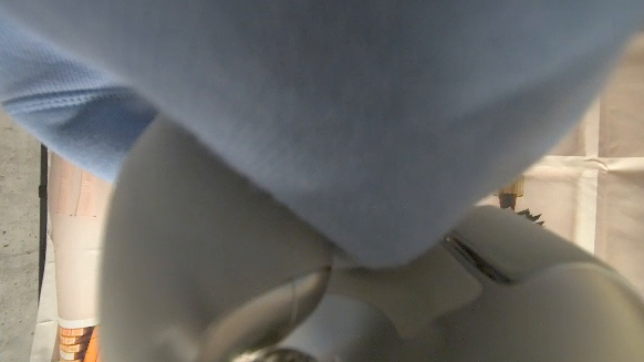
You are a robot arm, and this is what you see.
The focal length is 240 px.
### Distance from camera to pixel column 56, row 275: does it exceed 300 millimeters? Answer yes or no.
Yes.

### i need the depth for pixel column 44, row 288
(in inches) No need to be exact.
I'd estimate 21 inches.

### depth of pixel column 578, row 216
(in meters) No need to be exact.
0.37 meters from the camera.

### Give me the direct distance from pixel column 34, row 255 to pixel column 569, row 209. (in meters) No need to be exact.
Around 1.28 meters, point to point.

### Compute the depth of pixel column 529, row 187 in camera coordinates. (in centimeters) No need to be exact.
The camera is 38 centimeters from pixel column 529, row 187.

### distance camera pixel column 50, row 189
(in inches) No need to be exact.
It's 20 inches away.

